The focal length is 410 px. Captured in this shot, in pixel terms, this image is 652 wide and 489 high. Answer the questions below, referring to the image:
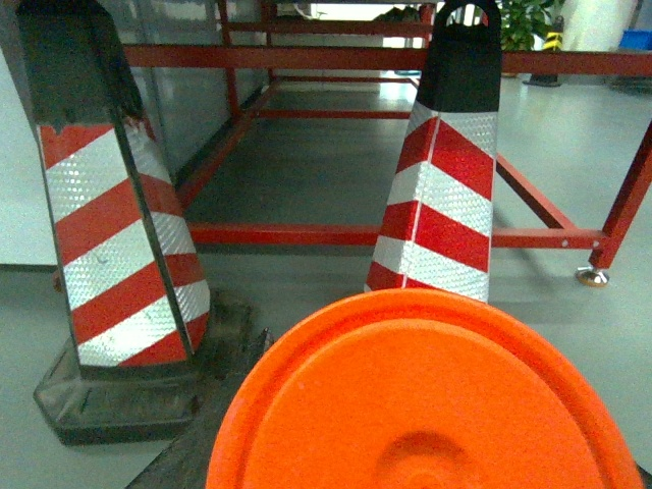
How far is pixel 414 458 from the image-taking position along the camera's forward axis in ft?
0.237

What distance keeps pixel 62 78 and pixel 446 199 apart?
54.6cm

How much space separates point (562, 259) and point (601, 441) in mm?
1322

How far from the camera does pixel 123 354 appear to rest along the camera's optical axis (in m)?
0.678

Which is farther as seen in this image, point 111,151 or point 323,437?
point 111,151

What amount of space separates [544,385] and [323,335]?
0.037 meters

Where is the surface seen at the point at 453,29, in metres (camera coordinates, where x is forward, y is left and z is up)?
(0.569, -0.169, 0.316)

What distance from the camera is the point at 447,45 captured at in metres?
0.566

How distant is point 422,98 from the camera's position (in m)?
0.623

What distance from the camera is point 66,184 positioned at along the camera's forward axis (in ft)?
1.822

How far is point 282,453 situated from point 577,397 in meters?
0.050

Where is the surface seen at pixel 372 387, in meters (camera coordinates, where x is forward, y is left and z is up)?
(0.072, -0.007, -0.024)

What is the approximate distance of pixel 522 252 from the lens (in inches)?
49.06

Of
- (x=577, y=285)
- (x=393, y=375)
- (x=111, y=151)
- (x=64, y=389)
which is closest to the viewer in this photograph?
(x=393, y=375)

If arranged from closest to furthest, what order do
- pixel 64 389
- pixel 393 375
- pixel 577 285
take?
1. pixel 393 375
2. pixel 64 389
3. pixel 577 285

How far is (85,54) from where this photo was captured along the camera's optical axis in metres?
0.506

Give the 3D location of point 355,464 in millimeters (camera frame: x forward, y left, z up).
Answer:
(73, -4, -37)

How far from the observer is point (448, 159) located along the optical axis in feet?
2.004

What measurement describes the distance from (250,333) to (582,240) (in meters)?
0.854

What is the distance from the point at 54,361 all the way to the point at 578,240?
1.198 m

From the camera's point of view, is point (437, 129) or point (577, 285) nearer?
point (437, 129)

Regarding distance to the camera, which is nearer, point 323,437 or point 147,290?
point 323,437

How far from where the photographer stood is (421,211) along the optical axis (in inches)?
25.19
